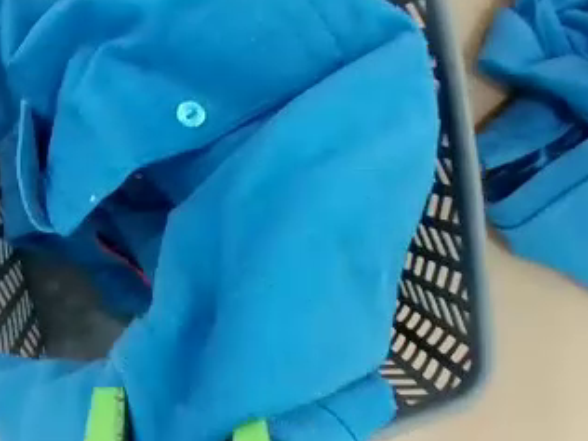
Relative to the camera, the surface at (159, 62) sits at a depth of 27.5 centimetres.
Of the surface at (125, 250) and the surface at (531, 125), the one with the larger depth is the surface at (531, 125).
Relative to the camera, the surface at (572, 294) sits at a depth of 45.7 centimetres.
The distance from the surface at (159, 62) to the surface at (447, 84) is 12.1 centimetres.
